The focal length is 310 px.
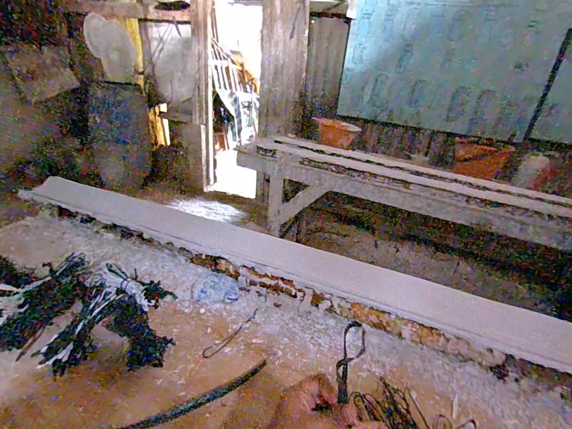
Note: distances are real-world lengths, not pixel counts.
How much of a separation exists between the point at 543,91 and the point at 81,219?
2.246m

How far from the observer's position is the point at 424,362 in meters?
0.528

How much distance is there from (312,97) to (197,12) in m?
1.051

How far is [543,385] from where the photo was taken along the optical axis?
1.660ft

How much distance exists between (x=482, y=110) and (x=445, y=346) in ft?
6.023

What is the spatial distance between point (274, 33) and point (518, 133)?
1655mm

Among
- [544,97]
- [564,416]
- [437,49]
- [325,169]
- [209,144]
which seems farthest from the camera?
[209,144]

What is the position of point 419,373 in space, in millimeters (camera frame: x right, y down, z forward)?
(221, 264, 510)

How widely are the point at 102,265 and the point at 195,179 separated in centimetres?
231.0

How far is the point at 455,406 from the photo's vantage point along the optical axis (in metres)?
0.466

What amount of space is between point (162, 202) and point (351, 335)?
238.4 centimetres

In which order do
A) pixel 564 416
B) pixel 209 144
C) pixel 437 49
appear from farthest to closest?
pixel 209 144
pixel 437 49
pixel 564 416

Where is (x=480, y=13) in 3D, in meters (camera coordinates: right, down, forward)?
(1.111, -1.153, 1.761)

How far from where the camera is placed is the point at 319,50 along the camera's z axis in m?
2.152

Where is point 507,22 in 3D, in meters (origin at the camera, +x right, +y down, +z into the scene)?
(1.235, -1.069, 1.712)

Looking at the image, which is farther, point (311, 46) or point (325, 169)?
point (311, 46)

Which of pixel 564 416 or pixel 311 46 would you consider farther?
pixel 311 46

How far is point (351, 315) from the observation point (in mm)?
584

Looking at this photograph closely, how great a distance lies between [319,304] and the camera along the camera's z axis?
0.603m

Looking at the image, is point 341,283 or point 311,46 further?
point 311,46

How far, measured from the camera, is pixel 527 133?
1.755m

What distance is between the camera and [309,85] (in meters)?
2.279

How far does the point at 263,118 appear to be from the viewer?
2.409 m
